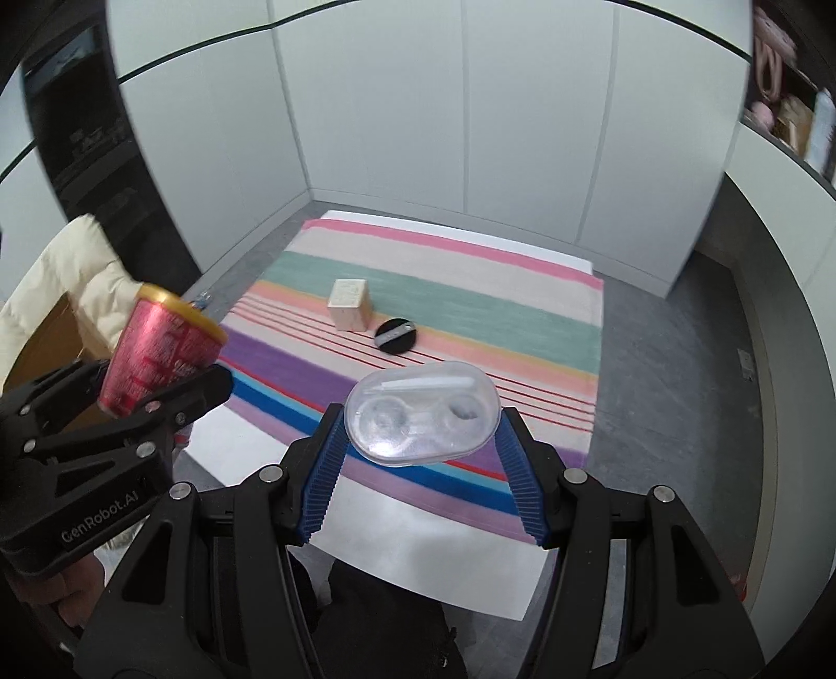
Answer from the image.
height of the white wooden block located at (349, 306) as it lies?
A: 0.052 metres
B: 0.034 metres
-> A: 0.052 metres
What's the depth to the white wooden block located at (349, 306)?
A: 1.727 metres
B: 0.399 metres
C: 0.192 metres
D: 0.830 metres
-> B: 0.399 metres
